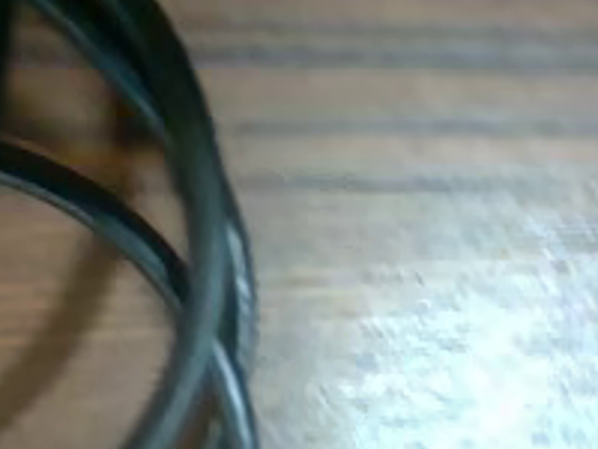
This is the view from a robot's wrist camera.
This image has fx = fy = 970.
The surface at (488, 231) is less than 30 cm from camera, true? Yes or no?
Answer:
yes
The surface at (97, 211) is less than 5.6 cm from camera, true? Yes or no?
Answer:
no
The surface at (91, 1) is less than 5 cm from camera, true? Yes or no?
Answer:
no
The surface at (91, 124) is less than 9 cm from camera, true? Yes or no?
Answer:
no
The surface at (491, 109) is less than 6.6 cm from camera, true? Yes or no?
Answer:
no
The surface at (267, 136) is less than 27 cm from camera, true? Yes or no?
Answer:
yes
